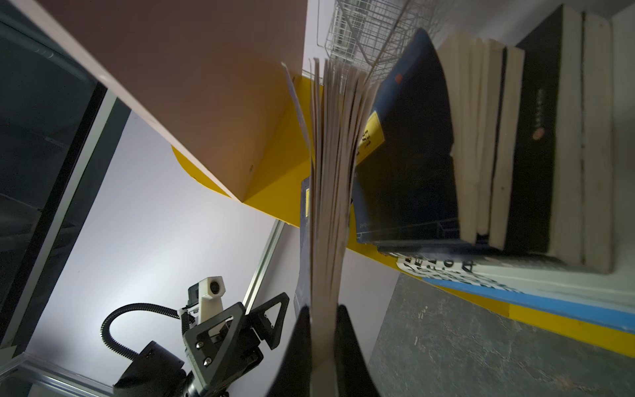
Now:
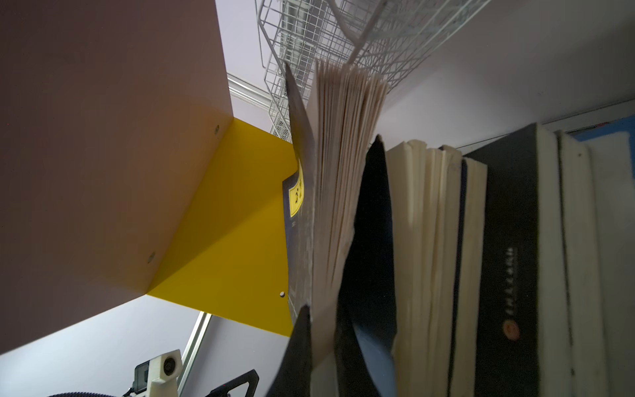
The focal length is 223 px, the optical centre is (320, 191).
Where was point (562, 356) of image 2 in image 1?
[574, 137]
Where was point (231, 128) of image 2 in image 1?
[299, 83]
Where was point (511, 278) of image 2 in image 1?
[539, 106]
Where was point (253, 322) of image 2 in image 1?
hidden
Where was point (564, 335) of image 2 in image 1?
[577, 126]
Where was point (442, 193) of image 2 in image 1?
[486, 66]
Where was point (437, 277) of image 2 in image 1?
[483, 116]
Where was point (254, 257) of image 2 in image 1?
hidden
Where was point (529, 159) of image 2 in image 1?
[557, 29]
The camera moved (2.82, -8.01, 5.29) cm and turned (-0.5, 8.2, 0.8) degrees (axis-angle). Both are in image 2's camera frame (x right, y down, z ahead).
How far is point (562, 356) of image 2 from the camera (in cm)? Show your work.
In image 1: (574, 137)
Lens distortion: small, but non-square pixels can throw off triangulation
Estimated depth ≈ 7.5 cm
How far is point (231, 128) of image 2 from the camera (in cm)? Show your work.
In image 1: (299, 83)
Lens distortion: small, but non-square pixels can throw off triangulation
Estimated depth ≈ 27.1 cm
